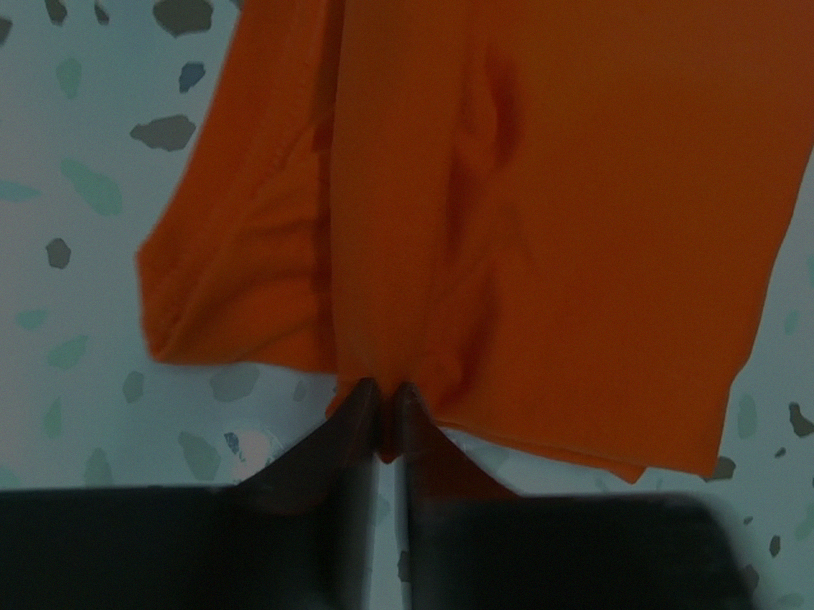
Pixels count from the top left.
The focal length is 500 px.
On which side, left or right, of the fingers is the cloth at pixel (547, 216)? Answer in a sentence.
Aligning the TCP with the cloth at pixel (547, 216) requires a shift to the right.
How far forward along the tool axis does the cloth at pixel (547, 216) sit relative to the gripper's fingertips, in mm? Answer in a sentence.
The along-axis distance from the fingertips to the cloth at pixel (547, 216) works out to 63 mm.
